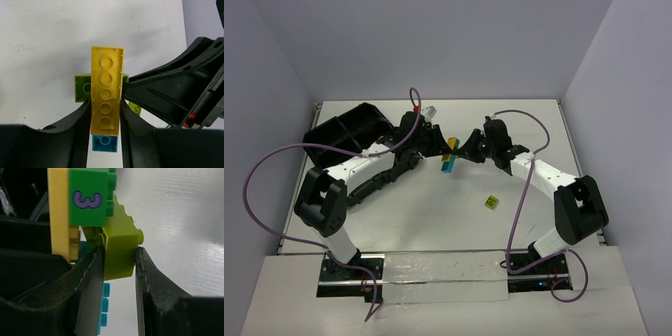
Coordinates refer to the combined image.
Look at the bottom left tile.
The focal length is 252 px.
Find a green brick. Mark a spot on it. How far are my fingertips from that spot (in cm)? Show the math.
Where the fingertips would meet: pixel (120, 252), depth ~ 14.9 cm
Green brick: pixel (91, 183), depth ~ 12.6 cm
Ahead = object depth - fingertip depth = 12.6 - 14.9 = -2.3 cm
Right of the fingertips ~ -1.4 cm
Down from the fingertips ~ -3.7 cm
Straight-line distance = sqrt(ahead**2 + right**2 + down**2) = sqrt((-2.3)**2 + (-1.4)**2 + (-3.7)**2) = 4.6 cm
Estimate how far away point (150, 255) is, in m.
0.311
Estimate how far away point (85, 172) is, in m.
0.124
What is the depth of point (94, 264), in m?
0.112
